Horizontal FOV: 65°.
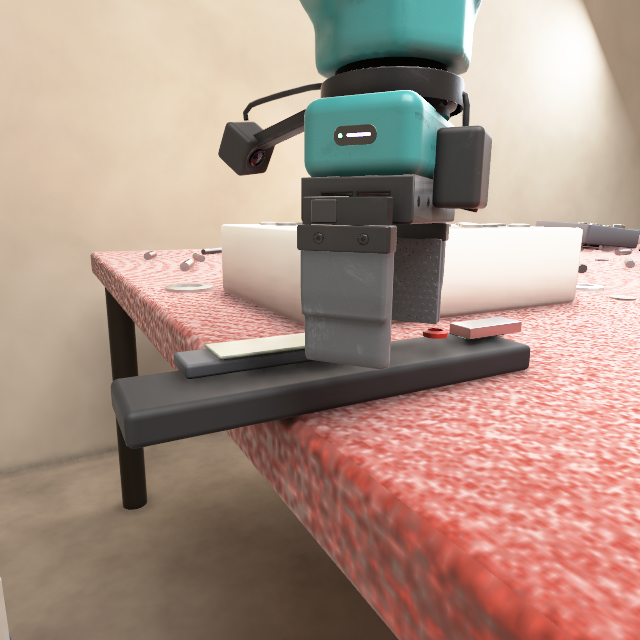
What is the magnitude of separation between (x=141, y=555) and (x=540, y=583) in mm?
1349

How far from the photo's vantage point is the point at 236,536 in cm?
135.0

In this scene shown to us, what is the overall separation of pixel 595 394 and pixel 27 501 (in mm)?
1679

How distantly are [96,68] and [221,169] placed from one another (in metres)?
0.49

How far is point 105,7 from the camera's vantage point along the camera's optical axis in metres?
1.56

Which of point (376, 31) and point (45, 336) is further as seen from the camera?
point (45, 336)

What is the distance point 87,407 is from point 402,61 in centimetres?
181.1

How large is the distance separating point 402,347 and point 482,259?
0.770ft

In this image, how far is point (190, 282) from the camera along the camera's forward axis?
76.6cm

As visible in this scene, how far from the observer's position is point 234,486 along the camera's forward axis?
1.60 meters

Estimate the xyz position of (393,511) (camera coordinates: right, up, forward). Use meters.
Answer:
(0.027, -0.071, 0.185)

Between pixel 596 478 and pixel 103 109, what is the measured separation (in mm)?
1791

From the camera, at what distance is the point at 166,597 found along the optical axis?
113.4 cm

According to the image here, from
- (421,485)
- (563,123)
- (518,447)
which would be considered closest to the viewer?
(421,485)

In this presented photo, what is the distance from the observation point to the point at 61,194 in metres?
1.60

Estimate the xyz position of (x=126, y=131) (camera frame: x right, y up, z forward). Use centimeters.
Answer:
(-64.2, 62.6, 165.6)

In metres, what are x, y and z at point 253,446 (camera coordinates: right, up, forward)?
(-0.042, -0.079, 0.313)

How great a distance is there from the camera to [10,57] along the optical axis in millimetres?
1474

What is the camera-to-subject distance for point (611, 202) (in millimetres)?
2954

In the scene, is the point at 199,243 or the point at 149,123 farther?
the point at 199,243

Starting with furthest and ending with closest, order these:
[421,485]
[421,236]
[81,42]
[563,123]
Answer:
[563,123]
[81,42]
[421,236]
[421,485]

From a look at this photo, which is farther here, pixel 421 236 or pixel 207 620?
pixel 207 620

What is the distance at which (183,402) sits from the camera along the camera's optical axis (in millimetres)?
230
